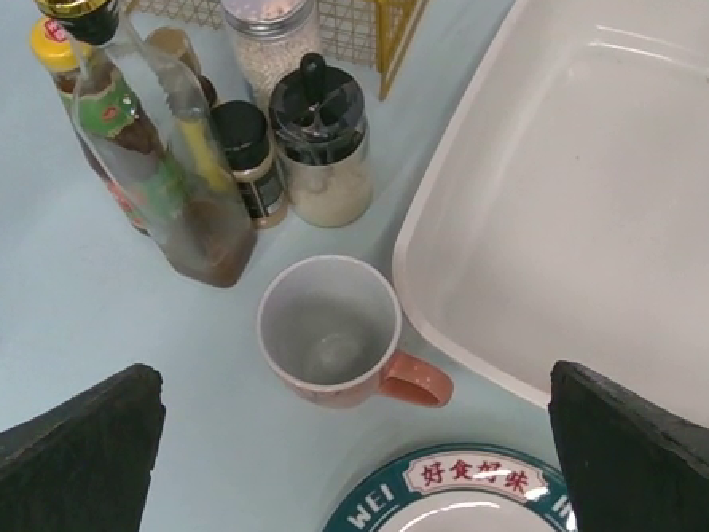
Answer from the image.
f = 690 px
| range offset the surface at [448, 10] behind the surface at [195, 96] | 24.4cm |
| the surface at [177, 467] z-depth | 45.2cm |
| deeper of the surface at [219, 491] and the surface at [408, 42] | The surface at [408, 42] |
